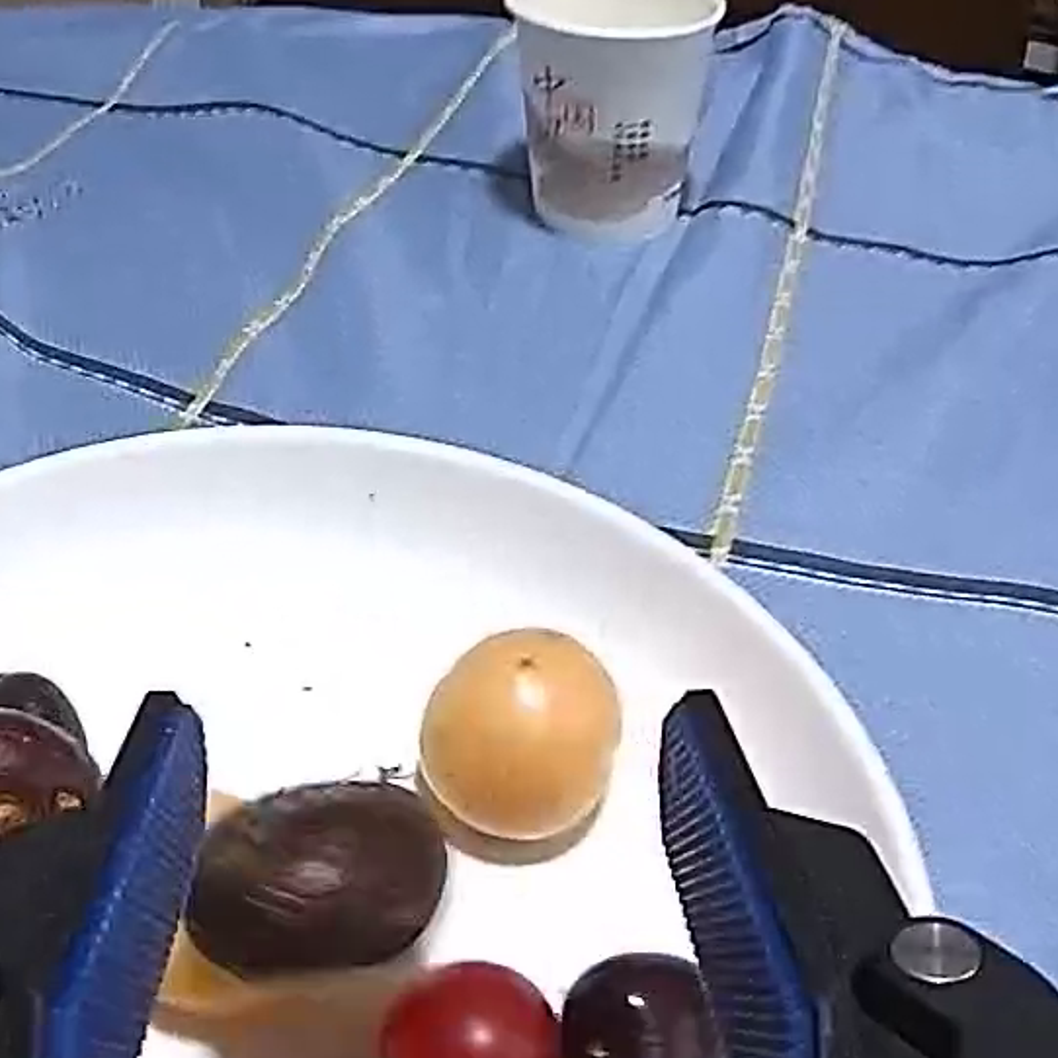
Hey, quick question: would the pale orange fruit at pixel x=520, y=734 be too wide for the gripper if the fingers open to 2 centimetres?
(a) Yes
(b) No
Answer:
a
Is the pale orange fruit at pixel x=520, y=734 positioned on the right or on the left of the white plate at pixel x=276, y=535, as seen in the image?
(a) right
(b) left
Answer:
a
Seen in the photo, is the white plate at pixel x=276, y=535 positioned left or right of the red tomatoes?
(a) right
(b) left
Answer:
b
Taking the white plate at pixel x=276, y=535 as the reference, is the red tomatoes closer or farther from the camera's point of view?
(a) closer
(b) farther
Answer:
a
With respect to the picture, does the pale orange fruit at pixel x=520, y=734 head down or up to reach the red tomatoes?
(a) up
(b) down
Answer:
b
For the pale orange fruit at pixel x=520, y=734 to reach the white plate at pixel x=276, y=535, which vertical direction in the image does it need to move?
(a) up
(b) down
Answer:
a
